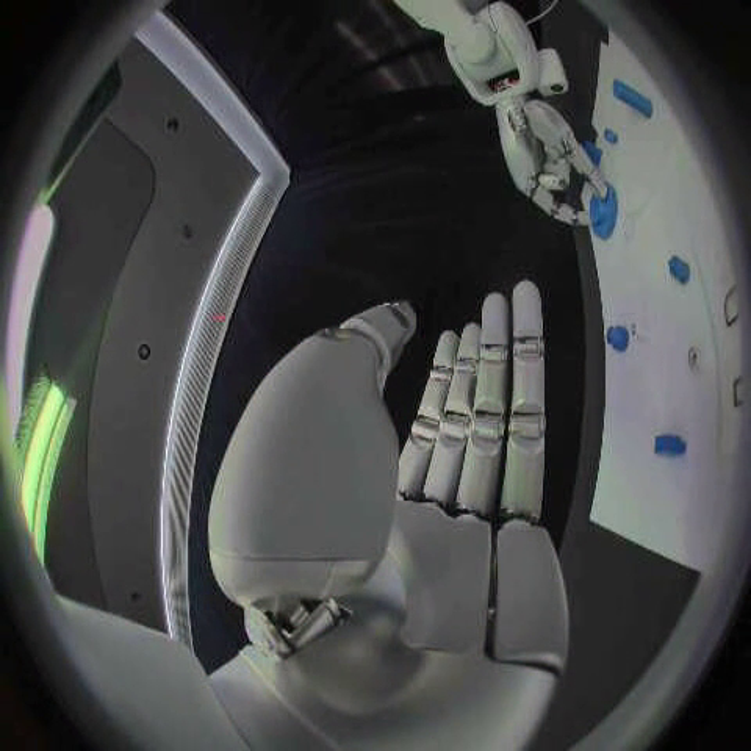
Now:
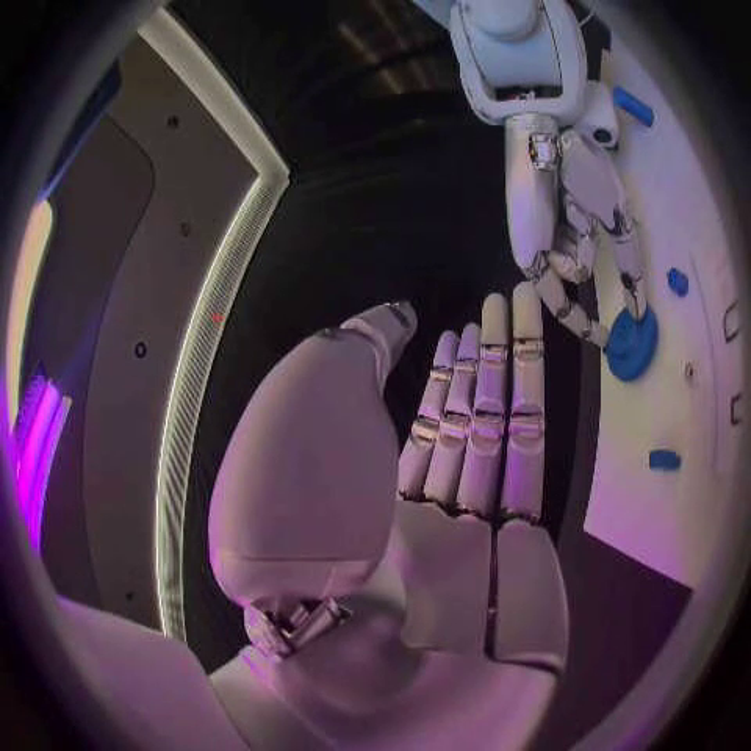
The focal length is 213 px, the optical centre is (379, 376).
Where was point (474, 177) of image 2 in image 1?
[476, 174]
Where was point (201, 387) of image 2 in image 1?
[204, 389]
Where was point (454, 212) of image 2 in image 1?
[456, 209]
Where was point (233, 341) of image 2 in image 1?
[236, 342]
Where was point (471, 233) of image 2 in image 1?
[473, 231]
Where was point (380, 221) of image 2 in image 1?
[382, 219]
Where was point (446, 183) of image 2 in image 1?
[448, 181]
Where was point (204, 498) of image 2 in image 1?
[207, 498]
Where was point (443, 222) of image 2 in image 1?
[445, 220]
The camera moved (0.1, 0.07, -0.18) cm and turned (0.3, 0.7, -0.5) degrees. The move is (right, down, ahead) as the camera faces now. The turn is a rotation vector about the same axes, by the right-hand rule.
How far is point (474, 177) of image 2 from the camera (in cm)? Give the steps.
In image 1: (476, 174)
Lens distortion: too large to triangulate
Depth ≈ 69.3 cm
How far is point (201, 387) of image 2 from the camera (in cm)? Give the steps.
In image 1: (204, 389)
Lens distortion: too large to triangulate
Depth ≈ 99.5 cm
